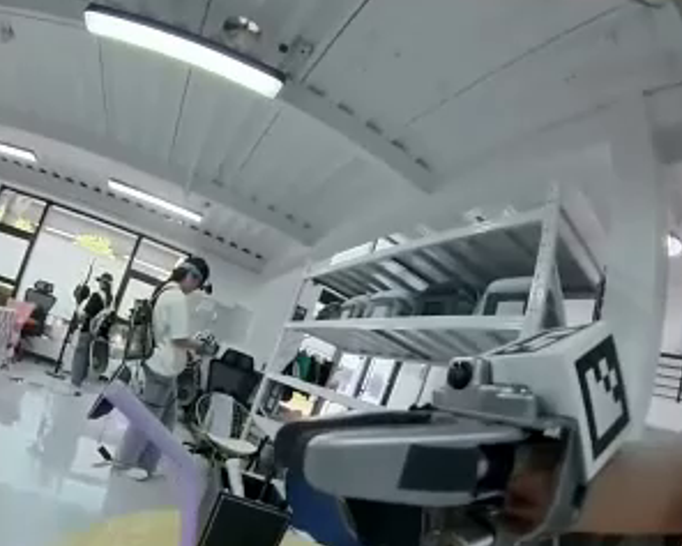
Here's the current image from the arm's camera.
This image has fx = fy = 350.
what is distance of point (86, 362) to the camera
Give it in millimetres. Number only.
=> 3406
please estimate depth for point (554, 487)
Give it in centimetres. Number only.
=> 15.2
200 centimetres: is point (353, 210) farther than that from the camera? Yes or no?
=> yes
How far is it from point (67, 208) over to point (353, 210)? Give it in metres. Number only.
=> 4.079
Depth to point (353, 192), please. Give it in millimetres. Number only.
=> 3687
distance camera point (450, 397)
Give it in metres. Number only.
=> 0.217
